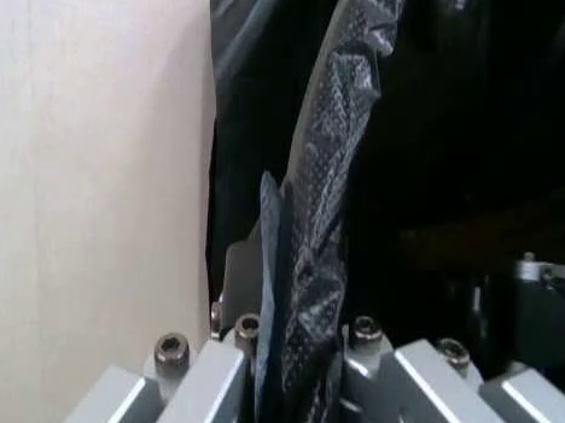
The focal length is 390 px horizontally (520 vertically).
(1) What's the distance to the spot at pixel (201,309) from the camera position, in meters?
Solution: Around 0.44 m
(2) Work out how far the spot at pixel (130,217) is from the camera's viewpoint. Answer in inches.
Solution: Around 15 in
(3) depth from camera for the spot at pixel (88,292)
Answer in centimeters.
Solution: Around 39 cm
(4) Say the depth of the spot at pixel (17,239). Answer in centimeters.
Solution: Around 36 cm
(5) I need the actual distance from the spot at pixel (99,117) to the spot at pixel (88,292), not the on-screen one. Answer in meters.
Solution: Around 0.14 m
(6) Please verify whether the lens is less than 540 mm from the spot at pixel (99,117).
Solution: Yep
